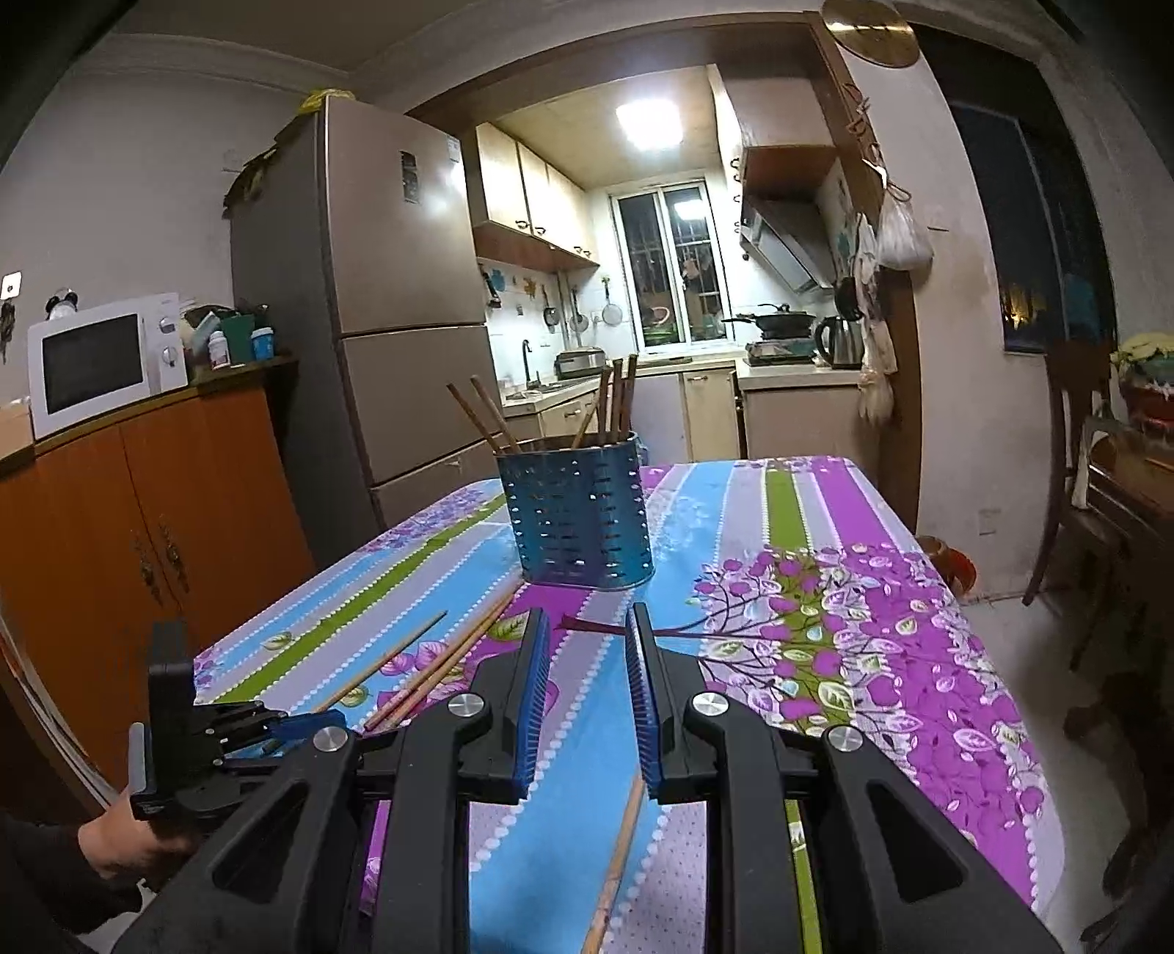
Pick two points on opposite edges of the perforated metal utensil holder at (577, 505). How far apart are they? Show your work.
Physical size ≈ 13.5 cm
Edges: (512, 523), (644, 505)
Size in the image = sqrt((644 - 512)^2 + (523 - 505)^2) = 133 px
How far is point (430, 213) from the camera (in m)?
1.029
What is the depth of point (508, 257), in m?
2.474
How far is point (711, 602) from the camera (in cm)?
37.0
